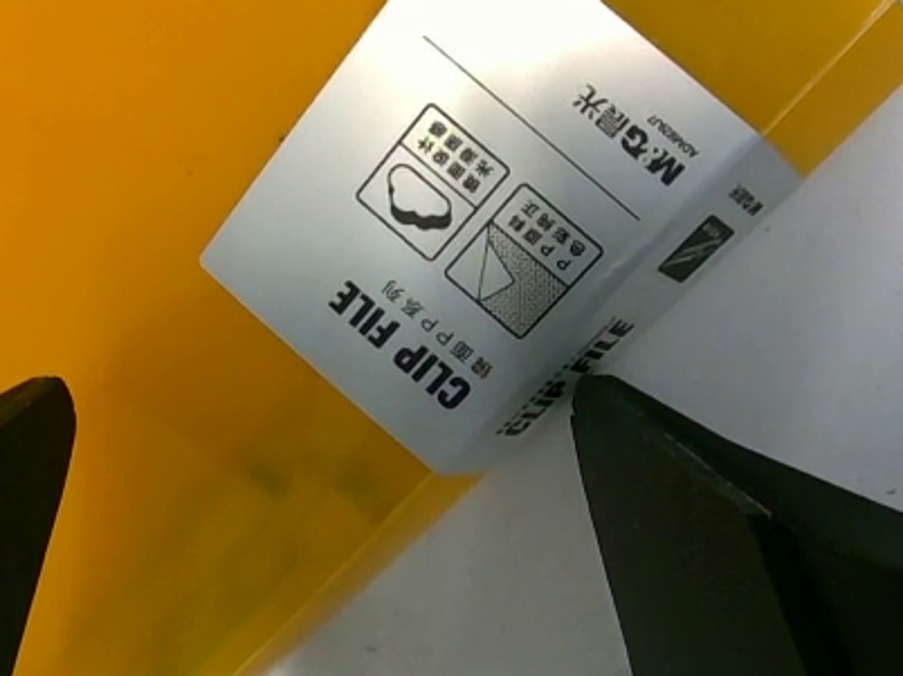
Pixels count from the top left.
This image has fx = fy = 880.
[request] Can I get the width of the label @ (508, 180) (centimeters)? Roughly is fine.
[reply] Roughly 6 cm
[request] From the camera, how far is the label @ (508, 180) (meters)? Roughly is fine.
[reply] Roughly 0.12 m
